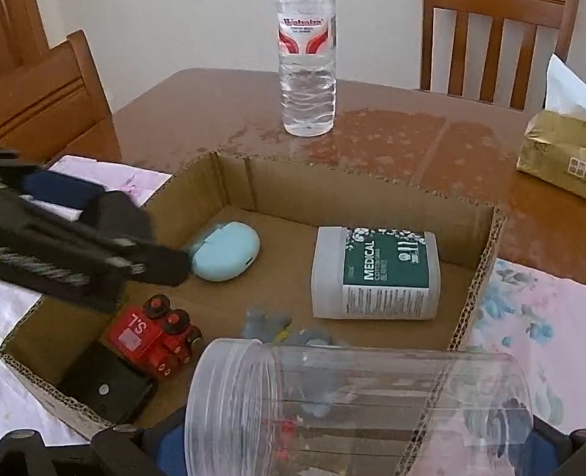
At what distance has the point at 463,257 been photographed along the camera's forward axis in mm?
349

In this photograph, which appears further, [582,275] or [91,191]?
[582,275]

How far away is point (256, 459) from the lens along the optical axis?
0.10 meters

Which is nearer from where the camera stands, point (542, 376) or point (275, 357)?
point (275, 357)

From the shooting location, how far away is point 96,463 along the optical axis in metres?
0.08

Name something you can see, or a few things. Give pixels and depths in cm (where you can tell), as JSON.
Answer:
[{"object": "clear plastic jar", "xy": [356, 431]}, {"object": "grey toy", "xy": [273, 328]}, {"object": "light blue case", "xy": [224, 251], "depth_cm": 36.6}, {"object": "white medical bottle", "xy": [376, 273], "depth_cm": 29.8}, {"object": "red toy train", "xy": [153, 335], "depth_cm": 29.7}, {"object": "water bottle", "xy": [308, 44]}]

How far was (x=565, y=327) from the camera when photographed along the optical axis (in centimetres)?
31.1

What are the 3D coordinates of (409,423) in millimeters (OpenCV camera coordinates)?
(27, 44, 105)

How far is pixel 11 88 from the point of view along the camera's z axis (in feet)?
1.96

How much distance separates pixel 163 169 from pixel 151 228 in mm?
318

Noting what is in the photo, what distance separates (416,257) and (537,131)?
0.793 ft

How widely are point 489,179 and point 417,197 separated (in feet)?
0.55

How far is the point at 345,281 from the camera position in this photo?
0.30m

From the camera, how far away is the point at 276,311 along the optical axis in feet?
1.12

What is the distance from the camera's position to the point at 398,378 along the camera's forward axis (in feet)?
0.36

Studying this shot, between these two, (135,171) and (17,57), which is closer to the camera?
(135,171)

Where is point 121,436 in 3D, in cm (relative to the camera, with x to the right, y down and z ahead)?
(-3.8, 4.1, 9.2)

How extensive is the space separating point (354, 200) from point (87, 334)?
22.7 cm
